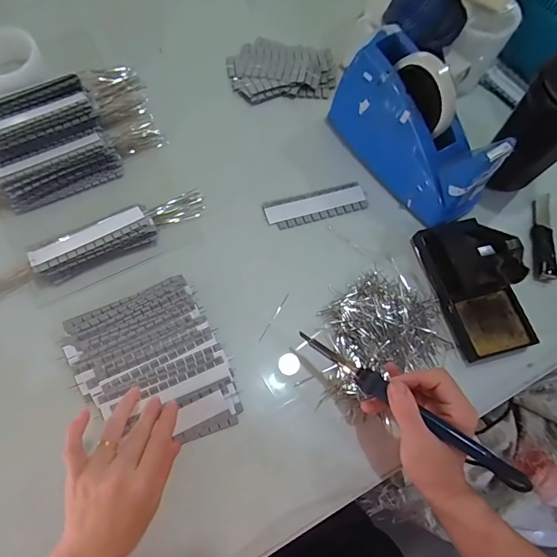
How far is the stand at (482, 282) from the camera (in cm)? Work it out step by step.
Edges: (460, 220), (497, 356)
True size ≈ 14.8 cm
Size in the image = √((497 − 460)² + (356 − 220)²) = 141 px
Focal length ≈ 400 px
Distance from the camera = focal length × true size / size in the image = 400 × 14.8 / 141 = 42.0 cm
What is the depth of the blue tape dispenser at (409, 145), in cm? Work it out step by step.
Edges: (348, 65), (481, 195)
True size ≈ 21.3 cm
Size in the image = √((481 − 348)² + (195 − 65)²) = 186 px
Distance from the camera = focal length × true size / size in the image = 400 × 21.3 / 186 = 45.8 cm
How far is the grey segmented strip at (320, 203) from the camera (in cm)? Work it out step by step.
Edges: (265, 218), (365, 194)
True size ≈ 12.5 cm
Size in the image = √((365 − 265)² + (218 − 194)²) = 103 px
Distance from the camera = focal length × true size / size in the image = 400 × 12.5 / 103 = 48.5 cm
